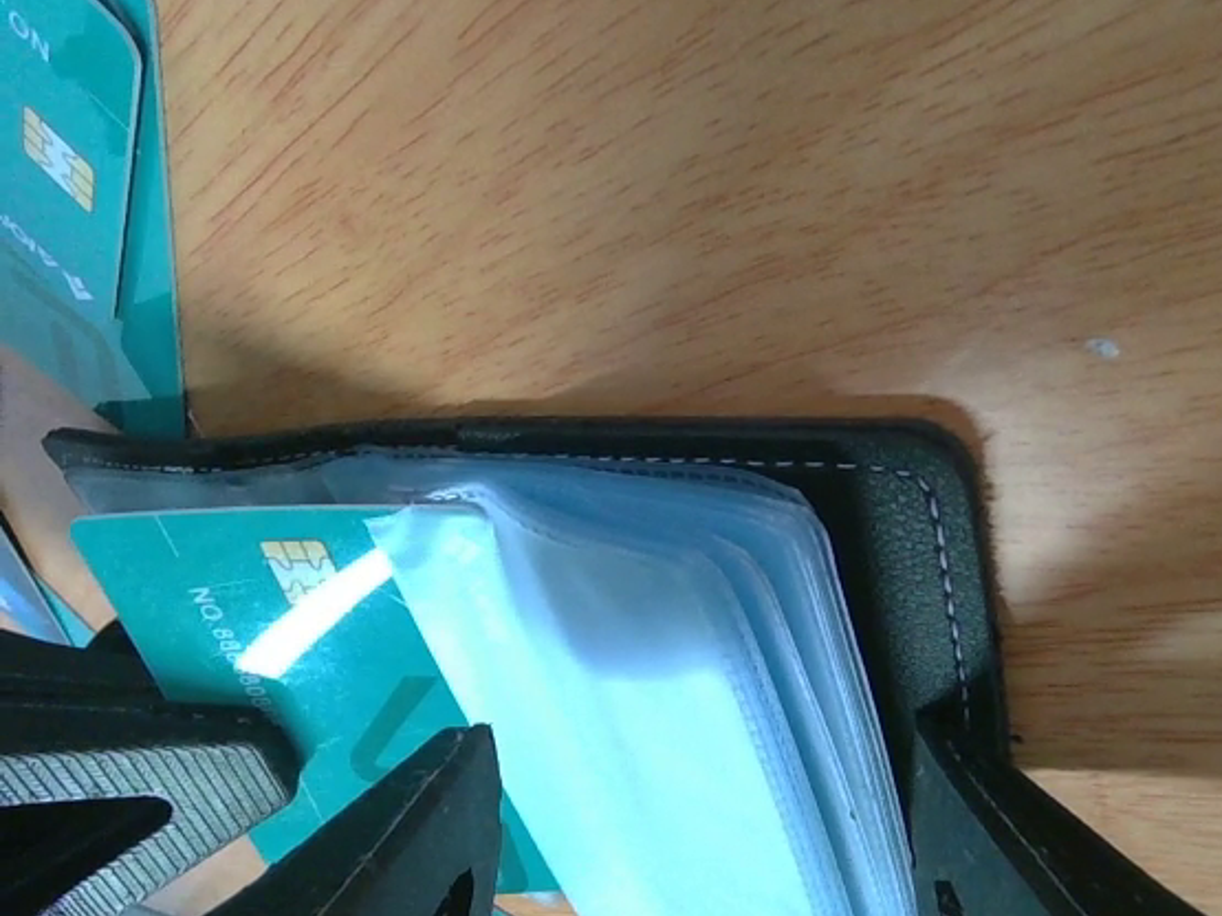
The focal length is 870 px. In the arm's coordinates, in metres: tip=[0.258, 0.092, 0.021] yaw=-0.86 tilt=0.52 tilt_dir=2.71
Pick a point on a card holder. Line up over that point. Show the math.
Card holder: pixel (936, 527)
Where the gripper would land: (703, 772)
Offset right in the picture ≈ 0.018 m
Offset up in the picture ≈ 0.033 m
Picture right, in the arm's axes = (cos(yaw), sin(yaw)) = (cos(-0.86), sin(-0.86)) = (0.652, -0.758)
Picture up, in the arm's axes = (-sin(yaw), cos(yaw)) = (0.758, 0.652)
Move = offset right × picture right + offset up × picture up = 0.018 × (0.652, -0.758) + 0.033 × (0.758, 0.652) = (0.037, 0.008) m
New position = tip + move = (0.258, 0.092) + (0.037, 0.008) = (0.295, 0.100) m
Length of the move = √(0.037² + 0.008²) = 0.038 m
Lined up before moving (within 0.02 m)? 0.038 ≥ 0.02, so no
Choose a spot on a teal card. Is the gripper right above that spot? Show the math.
Teal card: pixel (210, 604)
Where the gripper would land: (703, 772)
Offset right in the picture ≈ -0.068 m
Offset up in the picture ≈ 0.003 m
Picture right, in the arm's axes = (cos(yaw), sin(yaw)) = (cos(-0.86), sin(-0.86)) = (0.652, -0.758)
Picture up, in the arm's axes = (-sin(yaw), cos(yaw)) = (0.758, 0.652)
Move = offset right × picture right + offset up × picture up = -0.068 × (0.652, -0.758) + 0.003 × (0.758, 0.652) = (-0.042, 0.054) m
New position = tip + move = (0.258, 0.092) + (-0.042, 0.054) = (0.216, 0.146) m
Length of the move = √((-0.042)² + 0.054²) = 0.068 m
Lined up (within 0.02 m)? 0.068 ≥ 0.02, so no
